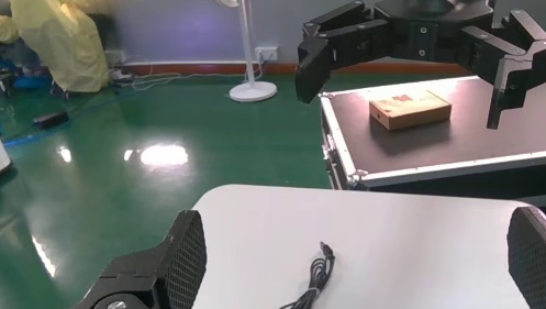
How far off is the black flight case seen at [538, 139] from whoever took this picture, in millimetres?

about 1483 mm

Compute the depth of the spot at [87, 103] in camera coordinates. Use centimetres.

about 336.8 cm

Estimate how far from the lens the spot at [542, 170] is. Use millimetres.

about 1399 mm

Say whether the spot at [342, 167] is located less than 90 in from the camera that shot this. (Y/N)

Y

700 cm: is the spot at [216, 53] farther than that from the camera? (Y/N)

N

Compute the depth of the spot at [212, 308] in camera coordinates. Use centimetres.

about 61.5 cm

